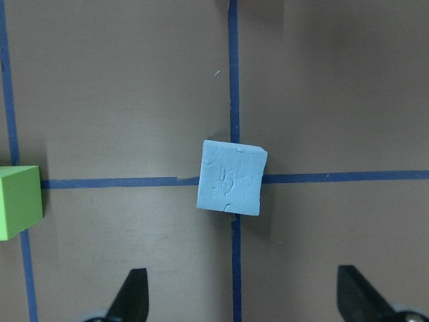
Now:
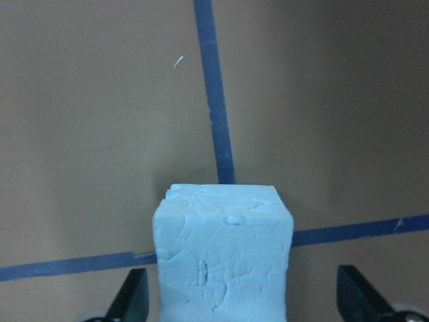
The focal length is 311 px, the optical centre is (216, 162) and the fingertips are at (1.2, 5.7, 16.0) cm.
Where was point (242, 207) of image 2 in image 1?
[244, 147]
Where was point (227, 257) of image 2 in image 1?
[235, 167]
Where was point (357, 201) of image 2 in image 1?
[305, 160]
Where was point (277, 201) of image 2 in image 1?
[261, 148]
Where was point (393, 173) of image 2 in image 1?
[326, 146]
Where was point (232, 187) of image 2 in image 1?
[238, 144]
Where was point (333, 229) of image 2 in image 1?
[291, 175]
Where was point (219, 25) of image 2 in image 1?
[241, 57]
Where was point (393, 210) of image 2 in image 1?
[324, 167]
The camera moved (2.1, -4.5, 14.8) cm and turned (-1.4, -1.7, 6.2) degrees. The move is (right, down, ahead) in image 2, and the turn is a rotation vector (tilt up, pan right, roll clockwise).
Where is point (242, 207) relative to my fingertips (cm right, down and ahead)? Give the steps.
Match in image 1: (244, 147)
Lens distortion: small
Corrected for the turn = (244, 147) rotated by (1.4, 1.7, -6.2) degrees = (251, 136)
Parallax in y = 136 − 207 = -71 px
Pixels from centre = 136 − 162 = -26 px
Depth = (focal length × move down − pixels from centre × move ahead) / parallax = (311 × (-4.5) − (-26) × 14.8) / (-71) = (-1399.5 − (-384.8)) / (-71) = -1014.7 / (-71) = 14.3 cm
Right of the camera = (x − centre x) × depth / focal length = (242 − 216) × 14.3 / 311 = 1.2 cm
Down from the camera = (y − centre y) × depth / focal length = (207 − 162) × 14.3 / 311 = 2.1 cm
From the fingertips = (right, down, depth) − fingertips = (1.2, 2.1, 14.3) − (1.2, 5.7, 16.0) = (0.0, -3.6, -1.7) cm
Between the fingers? no
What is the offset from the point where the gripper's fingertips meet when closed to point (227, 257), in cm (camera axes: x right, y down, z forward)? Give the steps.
Match in image 1: (235, 167)
Lens distortion: small
Corrected for the turn = (235, 167) rotated by (1.4, 1.7, -6.2) degrees = (244, 157)
Parallax in y = 157 − 257 = -100 px
Pixels from centre = 157 − 162 = -5 px
Depth = (focal length × move down − pixels from centre × move ahead) / parallax = (311 × (-4.5) − (-5) × 14.8) / (-100) = (-1399.5 − (-74)) / (-100) = -1325.5 / (-100) = 13.3 cm
Right of the camera = (x − centre x) × depth / focal length = (227 − 216) × 13.3 / 311 = 0.5 cm
Down from the camera = (y − centre y) × depth / focal length = (257 − 162) × 13.3 / 311 = 4.1 cm
From the fingertips = (right, down, depth) − fingertips = (0.5, 4.1, 13.3) − (1.2, 5.7, 16.0) = (-0.7, -1.6, -2.7) cm
Between the fingers? no
